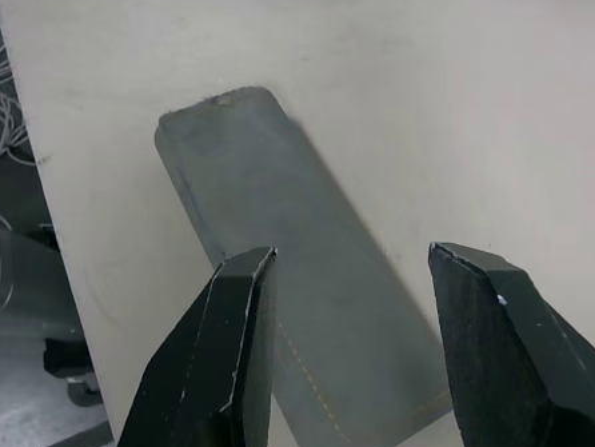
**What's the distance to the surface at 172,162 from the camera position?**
21.8 centimetres.

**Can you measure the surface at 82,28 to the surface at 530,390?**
26.8 centimetres.

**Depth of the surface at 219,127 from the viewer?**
22.6 centimetres.

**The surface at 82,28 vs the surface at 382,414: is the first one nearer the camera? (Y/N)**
N.

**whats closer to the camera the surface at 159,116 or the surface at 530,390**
The surface at 530,390.

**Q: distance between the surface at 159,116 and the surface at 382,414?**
16.0 centimetres.

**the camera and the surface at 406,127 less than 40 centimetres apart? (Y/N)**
Y.

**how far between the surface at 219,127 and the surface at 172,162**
2.5 centimetres.

